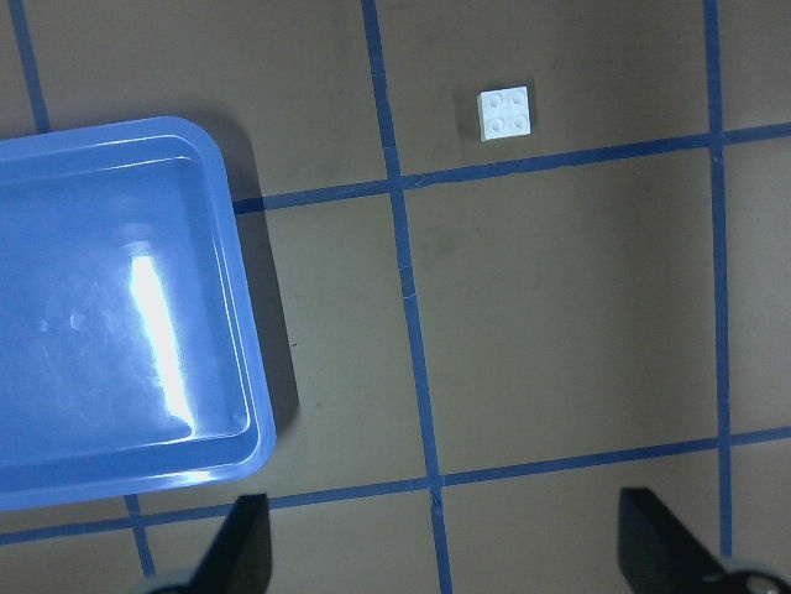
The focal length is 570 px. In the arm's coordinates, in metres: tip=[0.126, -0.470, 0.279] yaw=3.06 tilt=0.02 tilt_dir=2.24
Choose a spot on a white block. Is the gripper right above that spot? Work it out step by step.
White block: at (503, 110)
Going straight down, the gripper lands at: (409, 326)
Offset right in the picture ≈ 0.067 m
Offset up in the picture ≈ 0.153 m
Picture right, in the arm's axes = (cos(yaw), sin(yaw)) = (cos(3.06), sin(3.06)) = (-0.997, 0.082)
Picture up, in the arm's axes = (-sin(yaw), cos(yaw)) = (-0.082, -0.997)
Move = offset right × picture right + offset up × picture up = 0.067 × (-0.997, 0.082) + 0.153 × (-0.082, -0.997) = (-0.079, -0.147) m
Goal = tip + move = (0.126, -0.470) + (-0.079, -0.147) = (0.047, -0.617) m
Distance to move = √((-0.079)² + (-0.147)²) = 0.167 m
Lined up (within 0.02 m)? 0.167 ≥ 0.02, so no
